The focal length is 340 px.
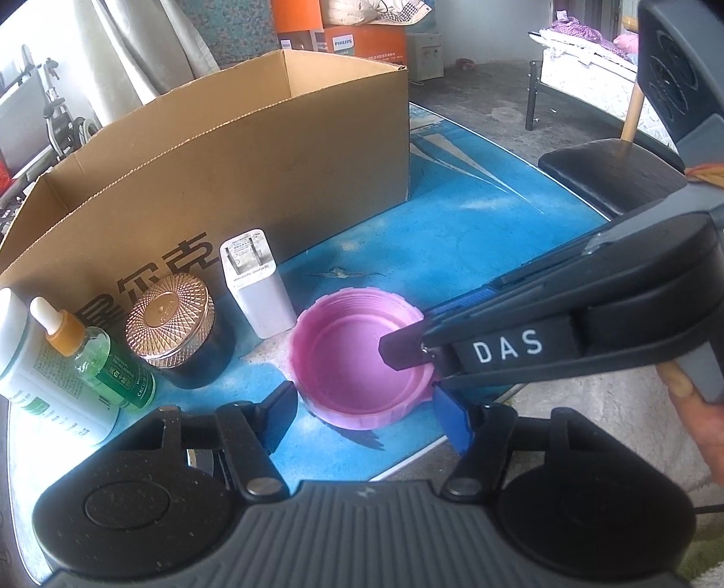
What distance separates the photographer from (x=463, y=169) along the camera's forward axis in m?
0.301

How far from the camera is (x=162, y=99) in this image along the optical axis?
267mm

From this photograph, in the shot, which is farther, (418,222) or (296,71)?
(296,71)

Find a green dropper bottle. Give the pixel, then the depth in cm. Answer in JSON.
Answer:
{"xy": [96, 357], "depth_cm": 13.6}

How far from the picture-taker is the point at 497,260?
22.3cm

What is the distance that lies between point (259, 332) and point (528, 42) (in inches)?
144.61

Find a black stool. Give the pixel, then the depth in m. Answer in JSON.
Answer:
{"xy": [607, 172], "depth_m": 0.402}

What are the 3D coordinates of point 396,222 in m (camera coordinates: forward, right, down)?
(0.256, 0.027, -0.055)

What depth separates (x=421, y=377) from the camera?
0.480 ft

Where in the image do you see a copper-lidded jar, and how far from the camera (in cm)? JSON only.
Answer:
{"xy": [173, 323], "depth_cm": 15.7}

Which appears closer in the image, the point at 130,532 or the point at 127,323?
the point at 130,532

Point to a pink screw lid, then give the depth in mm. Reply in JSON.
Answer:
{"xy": [357, 357], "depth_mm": 164}

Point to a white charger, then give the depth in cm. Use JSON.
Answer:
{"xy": [255, 283], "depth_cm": 16.6}

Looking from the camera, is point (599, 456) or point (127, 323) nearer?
point (599, 456)

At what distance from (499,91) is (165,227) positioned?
2272 mm

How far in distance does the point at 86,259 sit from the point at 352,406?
6.57 inches

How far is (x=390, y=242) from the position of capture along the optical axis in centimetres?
24.3

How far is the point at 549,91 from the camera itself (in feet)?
3.725

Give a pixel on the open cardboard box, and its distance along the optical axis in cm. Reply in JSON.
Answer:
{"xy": [253, 158], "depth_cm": 17.2}

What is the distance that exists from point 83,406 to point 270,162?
0.184 meters

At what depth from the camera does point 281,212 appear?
209 millimetres

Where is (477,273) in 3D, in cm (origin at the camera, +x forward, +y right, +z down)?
(21.7, 7.7, -1.4)

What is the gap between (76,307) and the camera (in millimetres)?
152
